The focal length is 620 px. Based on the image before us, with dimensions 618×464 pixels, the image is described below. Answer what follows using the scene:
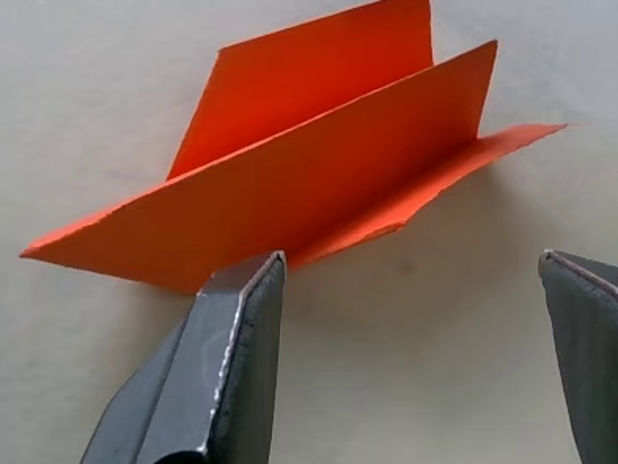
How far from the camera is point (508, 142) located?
0.191m

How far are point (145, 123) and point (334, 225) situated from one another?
0.063 meters

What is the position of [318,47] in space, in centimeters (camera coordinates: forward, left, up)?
(17.1, -0.3, 5.1)

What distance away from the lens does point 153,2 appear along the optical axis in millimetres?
214

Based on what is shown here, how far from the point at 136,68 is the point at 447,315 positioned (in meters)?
0.119

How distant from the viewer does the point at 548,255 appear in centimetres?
9.8

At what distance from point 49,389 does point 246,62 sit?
0.090m

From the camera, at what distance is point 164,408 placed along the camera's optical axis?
0.065 m

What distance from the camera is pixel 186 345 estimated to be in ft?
0.233

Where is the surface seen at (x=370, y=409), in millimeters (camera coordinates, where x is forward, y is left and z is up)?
(145, -14, -42)

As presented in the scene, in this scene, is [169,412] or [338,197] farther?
[338,197]

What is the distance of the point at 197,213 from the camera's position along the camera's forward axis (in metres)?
0.137

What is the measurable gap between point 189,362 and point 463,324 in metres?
0.108

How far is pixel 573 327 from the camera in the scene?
0.085 meters

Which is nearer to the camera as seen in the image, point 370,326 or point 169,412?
point 169,412

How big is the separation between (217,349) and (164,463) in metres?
0.014

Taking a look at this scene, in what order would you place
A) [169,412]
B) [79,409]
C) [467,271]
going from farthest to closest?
[467,271], [79,409], [169,412]

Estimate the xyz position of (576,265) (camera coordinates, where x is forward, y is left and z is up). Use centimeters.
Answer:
(8.7, -3.9, -0.5)

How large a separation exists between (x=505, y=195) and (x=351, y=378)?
85 mm

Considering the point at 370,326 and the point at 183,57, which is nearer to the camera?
the point at 370,326

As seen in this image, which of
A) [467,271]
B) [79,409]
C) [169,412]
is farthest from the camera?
[467,271]

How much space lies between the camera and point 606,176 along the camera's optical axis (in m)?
0.210

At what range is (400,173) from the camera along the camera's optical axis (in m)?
0.179
